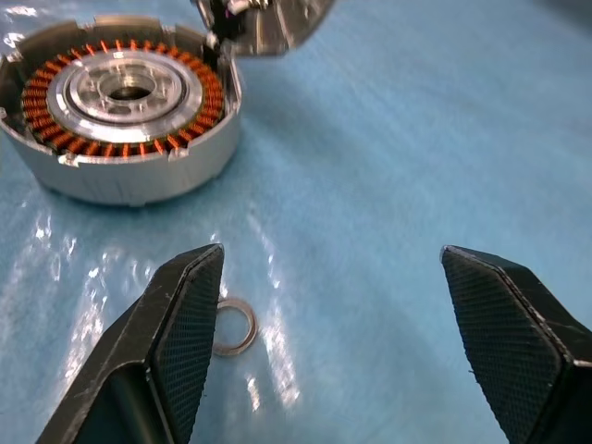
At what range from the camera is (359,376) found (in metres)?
0.129

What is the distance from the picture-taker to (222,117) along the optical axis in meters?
0.156

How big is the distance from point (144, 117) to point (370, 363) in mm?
126

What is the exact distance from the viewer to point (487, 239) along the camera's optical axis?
0.172 meters

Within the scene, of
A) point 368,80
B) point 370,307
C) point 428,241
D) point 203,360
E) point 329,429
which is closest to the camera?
point 203,360

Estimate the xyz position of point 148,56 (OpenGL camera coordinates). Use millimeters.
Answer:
(-65, 75, -164)

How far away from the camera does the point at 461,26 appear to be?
0.279m

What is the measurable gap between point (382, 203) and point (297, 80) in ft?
0.307

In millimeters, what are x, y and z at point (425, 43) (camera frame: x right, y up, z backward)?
(94, 128, -259)

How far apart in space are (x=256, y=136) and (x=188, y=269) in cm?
11.6

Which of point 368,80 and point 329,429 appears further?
point 368,80

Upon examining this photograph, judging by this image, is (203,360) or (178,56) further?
(178,56)

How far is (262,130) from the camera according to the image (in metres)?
0.187

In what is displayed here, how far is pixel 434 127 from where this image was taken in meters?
0.211

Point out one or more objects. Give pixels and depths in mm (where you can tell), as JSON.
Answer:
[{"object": "small ring", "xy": [233, 327]}, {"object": "housing", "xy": [119, 110], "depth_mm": 142}]

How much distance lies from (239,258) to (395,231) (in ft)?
0.234

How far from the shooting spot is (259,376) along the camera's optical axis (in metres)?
0.122

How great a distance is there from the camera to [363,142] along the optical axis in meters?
0.194
